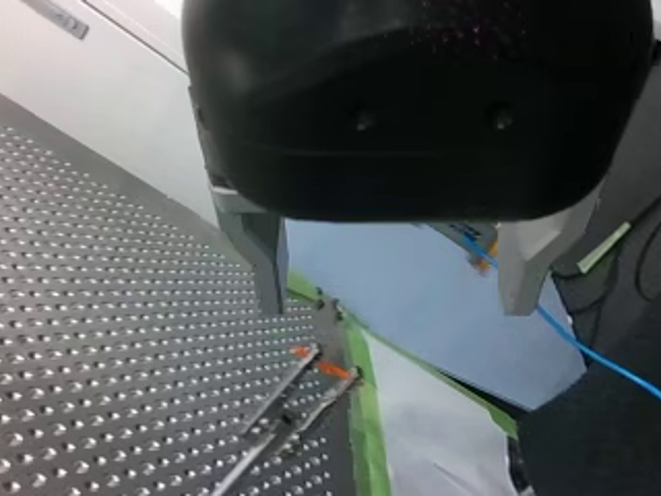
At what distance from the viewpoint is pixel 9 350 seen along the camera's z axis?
0.41m

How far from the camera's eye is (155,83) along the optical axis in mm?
1143

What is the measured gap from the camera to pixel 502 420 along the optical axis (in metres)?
0.90

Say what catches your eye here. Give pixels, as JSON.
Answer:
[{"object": "blue cable", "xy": [647, 389]}]

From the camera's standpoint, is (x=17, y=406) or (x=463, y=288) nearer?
(x=17, y=406)

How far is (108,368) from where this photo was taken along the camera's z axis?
1.474 feet

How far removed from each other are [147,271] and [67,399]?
19.7 centimetres

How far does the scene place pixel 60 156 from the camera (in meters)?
0.65

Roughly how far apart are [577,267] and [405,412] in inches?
27.90

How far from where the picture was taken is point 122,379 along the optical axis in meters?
0.45

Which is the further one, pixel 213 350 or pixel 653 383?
pixel 653 383

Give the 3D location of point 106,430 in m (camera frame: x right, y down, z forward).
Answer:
(-0.143, 0.117, 0.403)

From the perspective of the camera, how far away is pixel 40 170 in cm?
60.3

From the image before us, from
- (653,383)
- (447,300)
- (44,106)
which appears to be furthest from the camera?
(44,106)

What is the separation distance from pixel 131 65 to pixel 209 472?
0.88 meters

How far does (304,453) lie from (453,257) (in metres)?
0.66

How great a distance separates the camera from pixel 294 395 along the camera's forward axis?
1.892 ft

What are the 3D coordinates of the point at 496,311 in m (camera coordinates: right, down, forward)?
(0.286, 0.108, 1.068)
